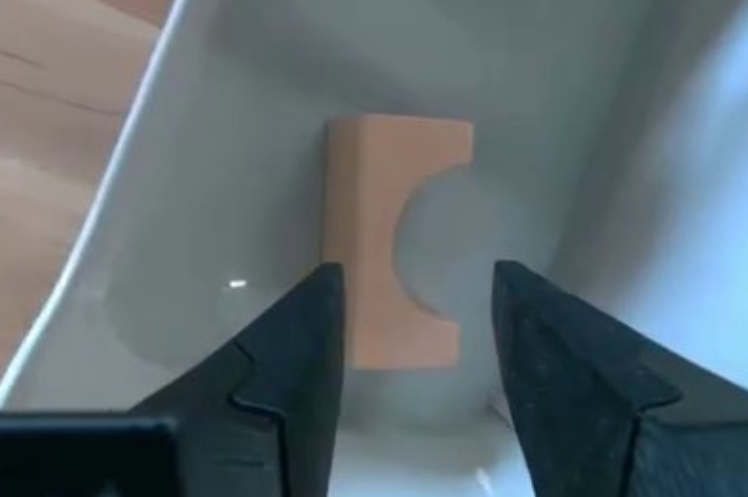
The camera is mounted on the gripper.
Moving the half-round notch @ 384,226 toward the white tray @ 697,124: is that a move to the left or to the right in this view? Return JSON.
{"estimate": "right"}
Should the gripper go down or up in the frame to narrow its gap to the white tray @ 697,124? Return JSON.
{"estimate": "up"}
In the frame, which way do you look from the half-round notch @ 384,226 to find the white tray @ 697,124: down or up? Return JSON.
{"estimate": "up"}
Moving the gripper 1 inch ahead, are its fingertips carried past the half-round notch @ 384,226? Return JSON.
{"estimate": false}
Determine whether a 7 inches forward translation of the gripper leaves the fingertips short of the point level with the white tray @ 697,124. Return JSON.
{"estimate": false}
